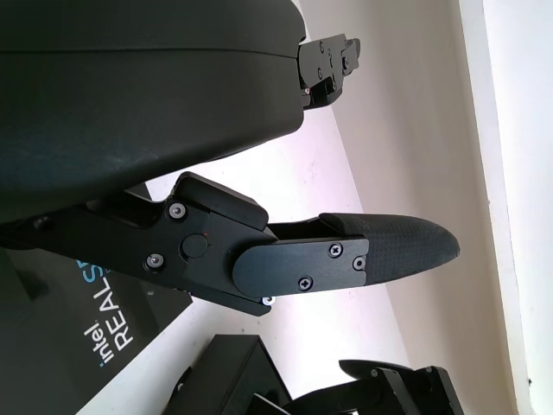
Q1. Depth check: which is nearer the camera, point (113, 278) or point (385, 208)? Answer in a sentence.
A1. Of the two, point (113, 278) and point (385, 208), the one nearest the camera is point (113, 278).

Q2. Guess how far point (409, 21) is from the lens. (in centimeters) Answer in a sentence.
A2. By my estimate, point (409, 21) is 34.5 cm from the camera.

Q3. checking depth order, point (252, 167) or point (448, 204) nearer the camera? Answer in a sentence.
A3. Of point (252, 167) and point (448, 204), the lower depth value goes to point (252, 167).

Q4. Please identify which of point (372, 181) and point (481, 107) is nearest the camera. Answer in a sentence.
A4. For point (372, 181) versus point (481, 107), closer to the camera is point (481, 107).

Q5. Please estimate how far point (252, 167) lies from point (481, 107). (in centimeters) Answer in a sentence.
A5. The vector from point (252, 167) to point (481, 107) has a length of 26.2 cm.

